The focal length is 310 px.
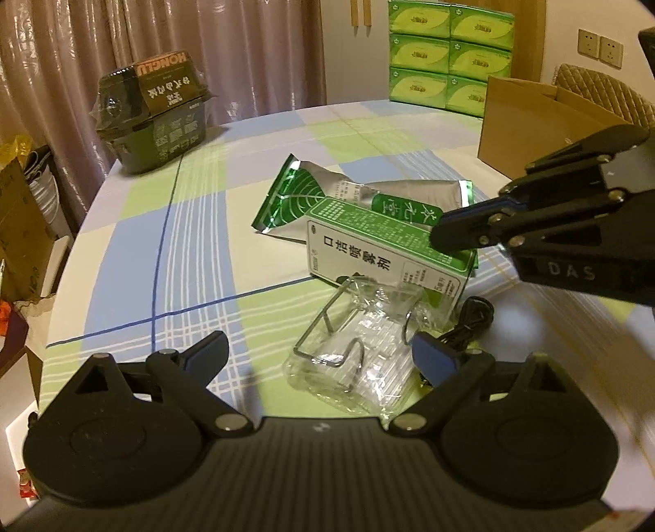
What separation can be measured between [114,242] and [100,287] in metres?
0.071

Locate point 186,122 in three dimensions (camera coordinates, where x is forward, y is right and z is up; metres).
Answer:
(0.426, -0.219, 0.225)

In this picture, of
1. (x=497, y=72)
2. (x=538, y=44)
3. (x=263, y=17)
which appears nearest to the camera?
(x=497, y=72)

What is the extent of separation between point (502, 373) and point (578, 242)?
0.180ft

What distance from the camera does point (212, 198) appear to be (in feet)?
1.116

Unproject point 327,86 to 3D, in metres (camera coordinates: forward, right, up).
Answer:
(1.289, 0.031, 0.834)

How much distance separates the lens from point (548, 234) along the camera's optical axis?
0.093 meters

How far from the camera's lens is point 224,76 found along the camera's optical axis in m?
1.165

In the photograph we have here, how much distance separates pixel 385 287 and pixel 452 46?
1.913 ft

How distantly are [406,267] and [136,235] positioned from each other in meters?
0.287

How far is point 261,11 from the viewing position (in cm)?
99.5

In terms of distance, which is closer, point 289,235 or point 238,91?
point 289,235

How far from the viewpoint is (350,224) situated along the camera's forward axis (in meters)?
0.197

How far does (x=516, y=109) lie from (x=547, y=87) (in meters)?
0.175

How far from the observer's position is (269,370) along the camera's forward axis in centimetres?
18.4

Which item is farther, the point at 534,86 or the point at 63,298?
the point at 534,86

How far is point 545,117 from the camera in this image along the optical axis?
0.253 m

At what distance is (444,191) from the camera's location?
244 millimetres

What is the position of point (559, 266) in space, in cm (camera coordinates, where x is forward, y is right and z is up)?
(8.7, 8.7, -0.2)

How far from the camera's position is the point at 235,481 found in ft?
0.139

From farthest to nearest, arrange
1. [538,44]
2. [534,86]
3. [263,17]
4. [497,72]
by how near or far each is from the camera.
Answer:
[263,17] → [538,44] → [497,72] → [534,86]

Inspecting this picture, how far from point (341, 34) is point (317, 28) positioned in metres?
0.249

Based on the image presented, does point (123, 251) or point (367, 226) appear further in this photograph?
point (123, 251)
